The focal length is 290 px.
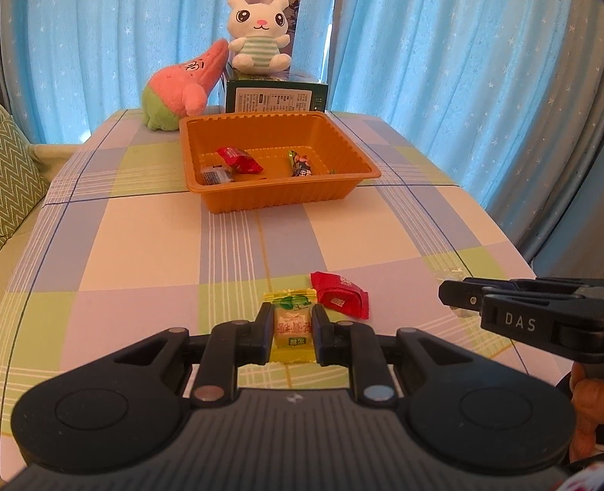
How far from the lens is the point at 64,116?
79.5 centimetres

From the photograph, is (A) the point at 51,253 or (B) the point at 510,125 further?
(B) the point at 510,125

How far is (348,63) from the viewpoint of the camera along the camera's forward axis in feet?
2.489

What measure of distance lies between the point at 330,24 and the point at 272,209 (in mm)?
600

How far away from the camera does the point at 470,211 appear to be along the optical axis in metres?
0.493

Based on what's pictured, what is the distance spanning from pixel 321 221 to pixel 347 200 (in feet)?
0.249

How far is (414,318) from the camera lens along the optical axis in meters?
0.303

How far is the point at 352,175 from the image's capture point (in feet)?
1.262

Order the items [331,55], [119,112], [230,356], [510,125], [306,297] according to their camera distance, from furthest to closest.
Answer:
[510,125] > [331,55] > [119,112] > [306,297] > [230,356]

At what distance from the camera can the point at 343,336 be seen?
100 mm

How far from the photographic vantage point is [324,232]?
1.257 feet

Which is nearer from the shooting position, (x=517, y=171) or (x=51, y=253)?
(x=51, y=253)

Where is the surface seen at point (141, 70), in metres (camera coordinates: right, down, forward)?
(-0.506, -0.553, 0.691)

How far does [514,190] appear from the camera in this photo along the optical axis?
40.41 inches

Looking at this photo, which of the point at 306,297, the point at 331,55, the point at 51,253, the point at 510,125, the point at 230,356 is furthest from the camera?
the point at 510,125

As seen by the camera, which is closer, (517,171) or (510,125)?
(510,125)

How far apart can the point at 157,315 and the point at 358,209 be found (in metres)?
0.315

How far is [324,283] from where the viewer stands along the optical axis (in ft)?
0.966

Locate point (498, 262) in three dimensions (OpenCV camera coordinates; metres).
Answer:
(0.323, 0.030, 0.397)

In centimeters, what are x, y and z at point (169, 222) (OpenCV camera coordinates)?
(-17.2, -2.9, 34.7)

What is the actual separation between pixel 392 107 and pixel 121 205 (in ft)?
2.706

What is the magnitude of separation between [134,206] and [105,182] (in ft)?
0.315

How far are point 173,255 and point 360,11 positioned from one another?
84.5 cm
